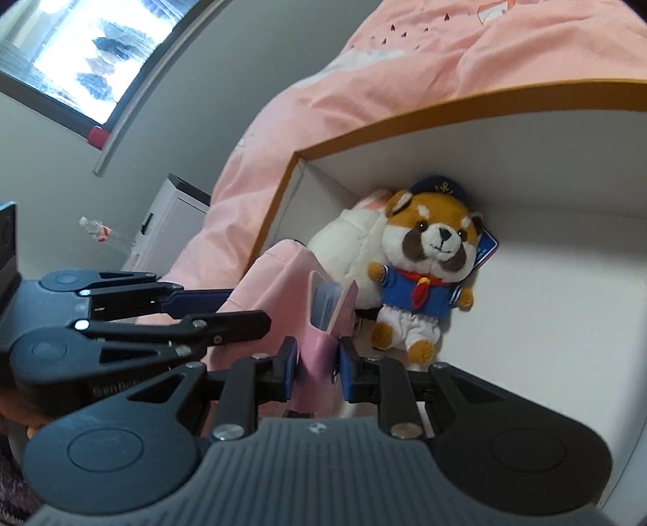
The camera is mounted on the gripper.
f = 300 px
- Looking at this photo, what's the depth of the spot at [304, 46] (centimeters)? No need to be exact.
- 111 cm
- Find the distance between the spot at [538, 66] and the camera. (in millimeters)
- 159 mm
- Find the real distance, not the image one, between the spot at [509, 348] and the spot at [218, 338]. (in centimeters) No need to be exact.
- 18 cm
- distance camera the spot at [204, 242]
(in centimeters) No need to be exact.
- 32 cm
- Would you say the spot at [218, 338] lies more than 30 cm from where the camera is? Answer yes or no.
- no
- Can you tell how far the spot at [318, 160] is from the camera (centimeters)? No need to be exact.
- 25 cm
